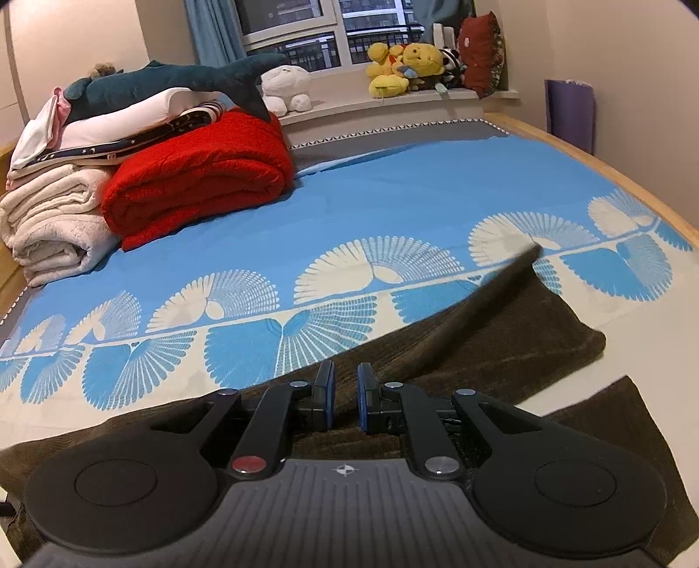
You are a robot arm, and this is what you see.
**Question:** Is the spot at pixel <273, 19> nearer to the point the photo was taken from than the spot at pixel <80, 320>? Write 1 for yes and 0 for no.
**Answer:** 0

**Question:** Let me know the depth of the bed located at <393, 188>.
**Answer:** Looks like 764 millimeters.

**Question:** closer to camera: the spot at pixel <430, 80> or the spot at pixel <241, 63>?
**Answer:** The spot at pixel <241, 63> is nearer the lens.

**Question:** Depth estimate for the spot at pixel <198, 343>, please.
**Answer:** The depth is 486 millimeters.

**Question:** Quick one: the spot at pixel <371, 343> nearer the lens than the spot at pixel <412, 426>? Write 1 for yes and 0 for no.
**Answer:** 0

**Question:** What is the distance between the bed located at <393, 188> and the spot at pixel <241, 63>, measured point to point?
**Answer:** It's about 575 millimeters.

